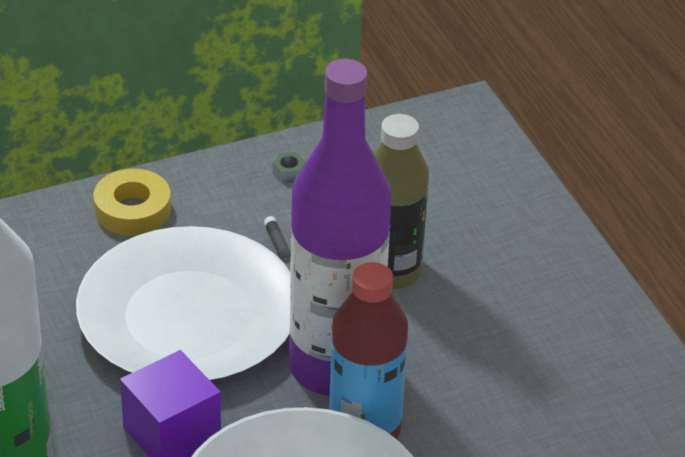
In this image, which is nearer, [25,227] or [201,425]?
[201,425]

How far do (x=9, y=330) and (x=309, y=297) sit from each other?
272 millimetres

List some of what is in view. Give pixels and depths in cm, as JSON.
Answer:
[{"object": "battery", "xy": [277, 237], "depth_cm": 180.8}, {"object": "bottle", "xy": [405, 196], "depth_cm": 171.0}]

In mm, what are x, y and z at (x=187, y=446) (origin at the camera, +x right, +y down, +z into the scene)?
(-120, 169, 1622)

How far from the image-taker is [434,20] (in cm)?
344.3

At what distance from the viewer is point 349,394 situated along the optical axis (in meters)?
1.60

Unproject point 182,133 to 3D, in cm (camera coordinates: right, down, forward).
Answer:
(-17.7, -10.5, 231.1)

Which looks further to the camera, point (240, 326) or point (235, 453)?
point (240, 326)

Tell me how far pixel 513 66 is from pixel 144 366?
1769 millimetres

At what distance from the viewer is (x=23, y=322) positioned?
4.760 ft

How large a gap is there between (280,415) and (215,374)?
90 mm

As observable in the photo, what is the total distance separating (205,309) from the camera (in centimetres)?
174.9

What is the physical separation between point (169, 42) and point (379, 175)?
27.73 inches

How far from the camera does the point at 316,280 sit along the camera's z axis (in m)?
1.60

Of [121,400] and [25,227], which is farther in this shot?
[25,227]

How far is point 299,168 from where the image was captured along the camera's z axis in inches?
73.70

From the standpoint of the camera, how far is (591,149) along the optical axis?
320.8cm

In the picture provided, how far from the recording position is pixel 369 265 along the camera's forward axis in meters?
1.56
